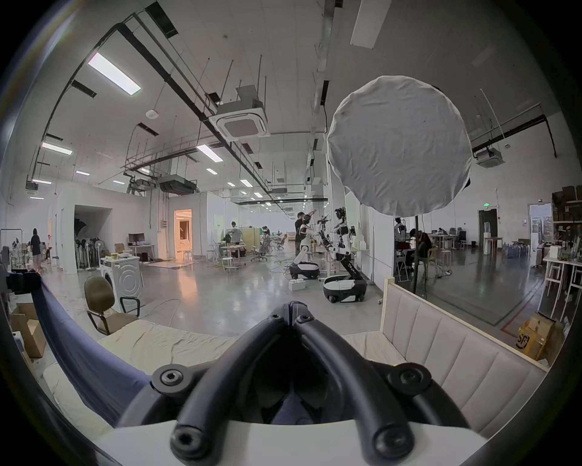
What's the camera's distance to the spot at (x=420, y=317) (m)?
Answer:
0.59 m
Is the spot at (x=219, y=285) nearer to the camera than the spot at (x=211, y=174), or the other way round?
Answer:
The spot at (x=219, y=285)
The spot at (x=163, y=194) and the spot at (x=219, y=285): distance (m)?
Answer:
6.01 m
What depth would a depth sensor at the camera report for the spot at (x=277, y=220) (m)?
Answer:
7.63 m
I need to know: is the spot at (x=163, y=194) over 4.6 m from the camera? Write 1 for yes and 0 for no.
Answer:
1
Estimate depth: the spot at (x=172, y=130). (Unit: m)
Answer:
4.79 m
